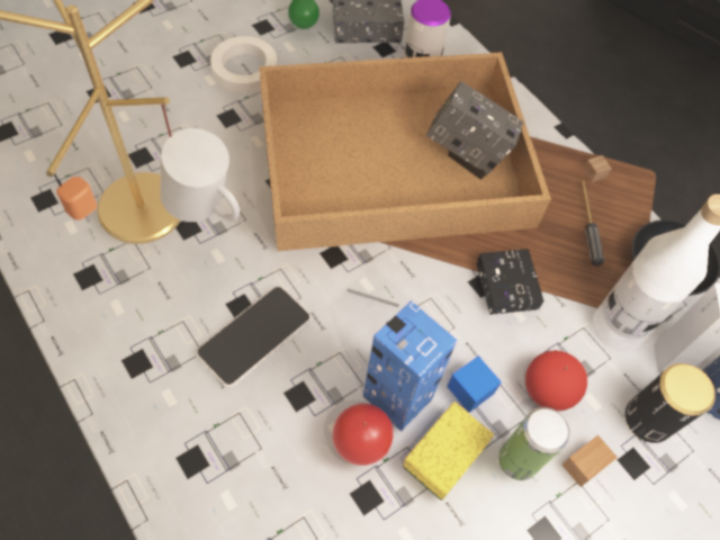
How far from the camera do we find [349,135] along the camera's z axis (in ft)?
3.854

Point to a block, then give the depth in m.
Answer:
[590,460], 0.896 m

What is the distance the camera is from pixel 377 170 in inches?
44.97

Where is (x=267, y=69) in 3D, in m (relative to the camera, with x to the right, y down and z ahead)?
(-0.147, -0.318, 1.140)

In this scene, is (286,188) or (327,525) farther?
(286,188)

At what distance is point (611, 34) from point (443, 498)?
1.859m

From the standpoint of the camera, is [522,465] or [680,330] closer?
[522,465]

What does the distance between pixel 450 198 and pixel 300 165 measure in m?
0.241

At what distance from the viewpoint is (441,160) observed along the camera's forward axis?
3.807 feet

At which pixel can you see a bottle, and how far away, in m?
(659, 278), 0.853 m

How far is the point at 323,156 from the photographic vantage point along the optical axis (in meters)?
1.149

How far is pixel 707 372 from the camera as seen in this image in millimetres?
955

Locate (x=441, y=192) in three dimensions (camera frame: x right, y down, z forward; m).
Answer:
(0.128, -0.121, 1.127)

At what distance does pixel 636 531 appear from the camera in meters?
0.890

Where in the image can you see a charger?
(77,198)

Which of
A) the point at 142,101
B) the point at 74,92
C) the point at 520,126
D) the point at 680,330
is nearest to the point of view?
the point at 142,101

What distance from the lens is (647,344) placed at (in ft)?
3.349

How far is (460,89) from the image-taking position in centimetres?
108.0

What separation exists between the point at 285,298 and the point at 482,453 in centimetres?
34.0

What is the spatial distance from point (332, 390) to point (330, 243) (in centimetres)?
22.5
